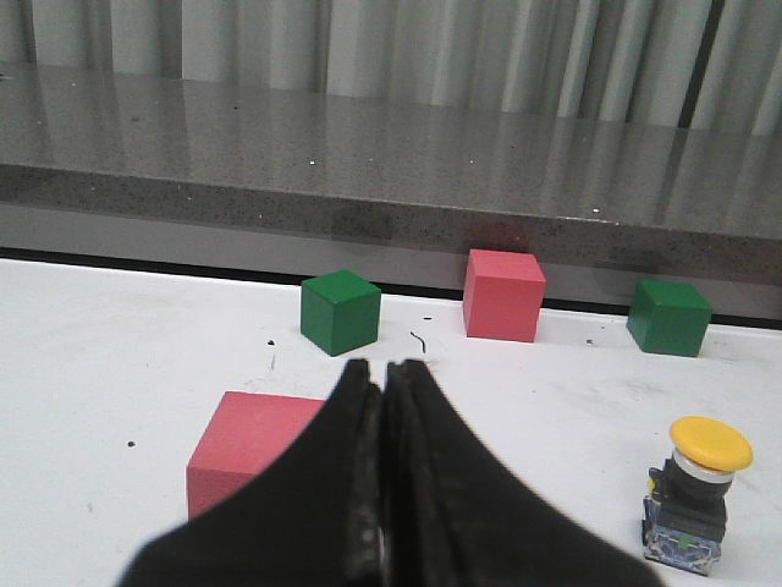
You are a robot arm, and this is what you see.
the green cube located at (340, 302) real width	6.3 centimeters
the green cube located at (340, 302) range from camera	46.4 centimeters
